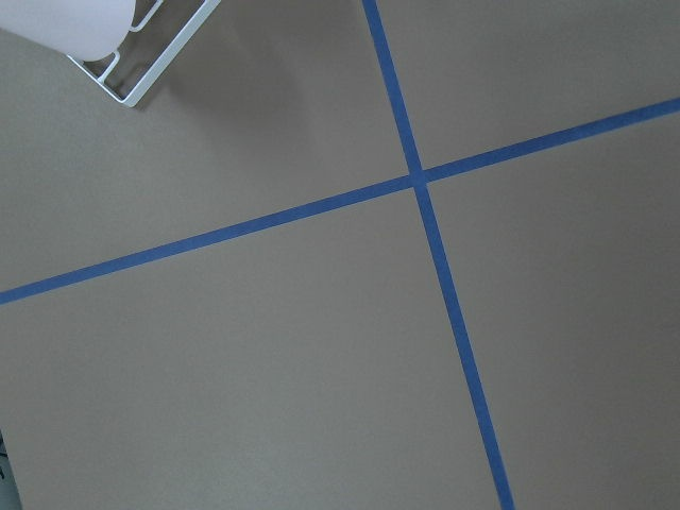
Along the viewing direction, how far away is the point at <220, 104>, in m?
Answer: The camera is 0.392 m from the point at <220, 104>.
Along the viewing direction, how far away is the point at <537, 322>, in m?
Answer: The camera is 0.369 m from the point at <537, 322>.
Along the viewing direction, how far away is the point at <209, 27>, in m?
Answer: The camera is 0.391 m from the point at <209, 27>.
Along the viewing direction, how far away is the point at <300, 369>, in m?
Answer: The camera is 0.392 m from the point at <300, 369>.
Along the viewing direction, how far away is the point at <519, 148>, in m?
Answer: The camera is 0.366 m from the point at <519, 148>.
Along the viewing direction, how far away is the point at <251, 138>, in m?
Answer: The camera is 0.390 m from the point at <251, 138>.
